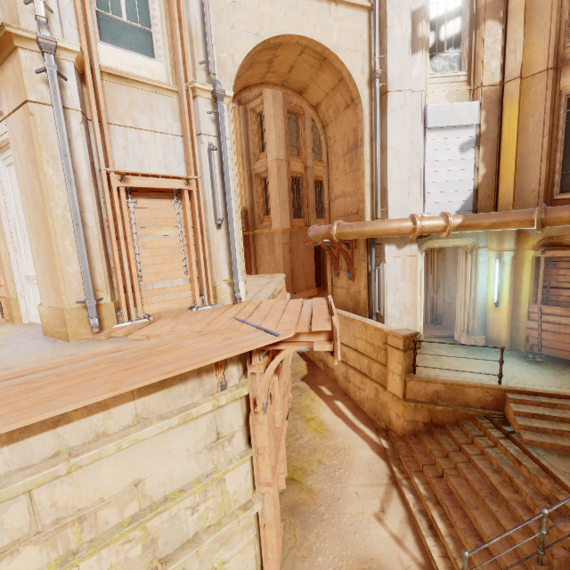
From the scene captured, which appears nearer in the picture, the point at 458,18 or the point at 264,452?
the point at 264,452

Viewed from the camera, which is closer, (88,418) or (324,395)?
(88,418)

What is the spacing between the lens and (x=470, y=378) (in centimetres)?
748

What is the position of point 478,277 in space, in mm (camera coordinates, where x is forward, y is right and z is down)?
(9141, 6213, -243)

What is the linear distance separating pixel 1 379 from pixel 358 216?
9.13 m

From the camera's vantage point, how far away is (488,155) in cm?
858

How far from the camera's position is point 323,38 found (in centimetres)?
795

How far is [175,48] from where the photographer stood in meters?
5.67

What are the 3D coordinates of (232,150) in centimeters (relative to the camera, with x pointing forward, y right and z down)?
(752, -138, -354)

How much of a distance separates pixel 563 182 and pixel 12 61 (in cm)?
1251

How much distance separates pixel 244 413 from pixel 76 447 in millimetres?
2472

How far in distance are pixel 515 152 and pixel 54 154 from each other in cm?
1108

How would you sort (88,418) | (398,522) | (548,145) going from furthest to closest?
(548,145) → (398,522) → (88,418)

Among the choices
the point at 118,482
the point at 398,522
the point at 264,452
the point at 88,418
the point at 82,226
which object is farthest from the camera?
the point at 398,522

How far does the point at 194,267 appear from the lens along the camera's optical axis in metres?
6.18

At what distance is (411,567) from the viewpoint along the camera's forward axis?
5.30 metres

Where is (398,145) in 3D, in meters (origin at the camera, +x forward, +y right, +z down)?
(8.48, 3.38, -4.15)

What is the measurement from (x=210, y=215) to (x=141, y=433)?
429cm

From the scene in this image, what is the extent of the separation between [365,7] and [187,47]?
5753 mm

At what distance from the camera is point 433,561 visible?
5.28m

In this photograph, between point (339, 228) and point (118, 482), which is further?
point (339, 228)

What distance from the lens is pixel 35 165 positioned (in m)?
4.52

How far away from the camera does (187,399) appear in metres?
4.29
